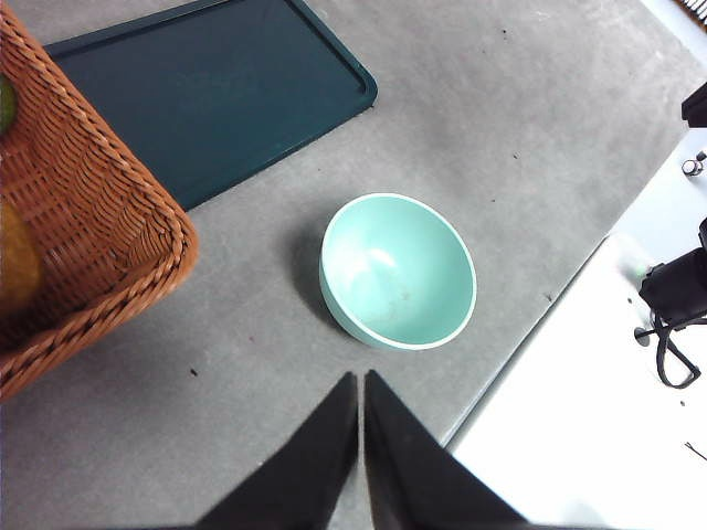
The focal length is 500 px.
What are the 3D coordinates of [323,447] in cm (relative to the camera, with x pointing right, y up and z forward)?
(-0.7, -3.1, 8.6)

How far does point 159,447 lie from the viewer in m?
0.30

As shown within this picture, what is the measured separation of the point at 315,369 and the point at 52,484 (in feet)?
0.54

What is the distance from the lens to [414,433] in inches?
3.55

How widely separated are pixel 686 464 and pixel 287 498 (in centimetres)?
50.3

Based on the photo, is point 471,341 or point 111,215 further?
point 471,341

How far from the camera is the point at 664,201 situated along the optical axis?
0.61 metres

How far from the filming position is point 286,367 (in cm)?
35.0

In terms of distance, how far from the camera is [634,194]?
0.59 metres

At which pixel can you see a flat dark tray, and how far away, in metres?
[209, 93], 0.418 metres

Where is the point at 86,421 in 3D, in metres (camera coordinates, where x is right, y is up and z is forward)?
(-0.159, -0.090, 0.292)

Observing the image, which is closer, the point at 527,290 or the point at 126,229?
the point at 126,229

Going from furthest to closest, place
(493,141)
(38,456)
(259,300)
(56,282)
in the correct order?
(493,141), (259,300), (56,282), (38,456)

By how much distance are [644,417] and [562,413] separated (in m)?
0.09

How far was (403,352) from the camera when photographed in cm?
39.2

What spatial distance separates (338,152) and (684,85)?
0.62 meters

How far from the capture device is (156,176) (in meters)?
0.37

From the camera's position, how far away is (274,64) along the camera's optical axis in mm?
460
